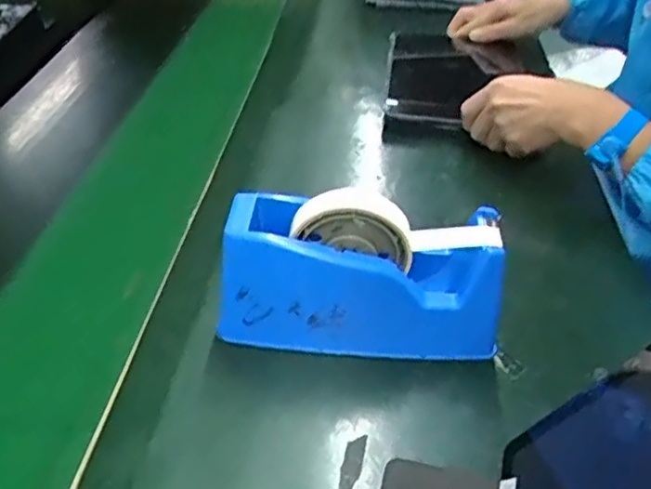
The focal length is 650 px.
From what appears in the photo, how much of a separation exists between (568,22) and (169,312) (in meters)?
0.881

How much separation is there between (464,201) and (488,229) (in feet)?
0.921

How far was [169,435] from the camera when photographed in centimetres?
40.9

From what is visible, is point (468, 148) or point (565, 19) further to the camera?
point (565, 19)

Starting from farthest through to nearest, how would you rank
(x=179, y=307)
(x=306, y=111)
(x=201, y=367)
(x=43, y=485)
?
(x=306, y=111) → (x=179, y=307) → (x=201, y=367) → (x=43, y=485)

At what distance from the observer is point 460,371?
18.47 inches

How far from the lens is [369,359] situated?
47.0cm

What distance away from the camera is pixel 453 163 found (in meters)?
0.690

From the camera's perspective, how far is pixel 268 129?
796 millimetres

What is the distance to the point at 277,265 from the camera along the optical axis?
444 mm

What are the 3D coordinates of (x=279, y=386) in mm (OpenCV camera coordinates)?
(-32, 100, 455)

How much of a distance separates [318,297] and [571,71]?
1.071 meters

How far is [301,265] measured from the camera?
1.434 ft

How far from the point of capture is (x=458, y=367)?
1.542 feet

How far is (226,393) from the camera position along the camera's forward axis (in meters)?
0.445

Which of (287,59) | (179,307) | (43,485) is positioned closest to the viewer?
(43,485)

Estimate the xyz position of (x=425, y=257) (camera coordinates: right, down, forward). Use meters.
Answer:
(0.069, 0.009, 0.446)

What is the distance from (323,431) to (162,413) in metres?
0.106

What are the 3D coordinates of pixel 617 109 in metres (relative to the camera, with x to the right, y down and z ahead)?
(0.287, -0.133, 0.637)

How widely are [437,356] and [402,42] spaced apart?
0.685m

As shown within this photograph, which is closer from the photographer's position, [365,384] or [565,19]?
[365,384]

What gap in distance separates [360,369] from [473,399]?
81mm

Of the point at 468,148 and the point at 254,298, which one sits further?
the point at 468,148
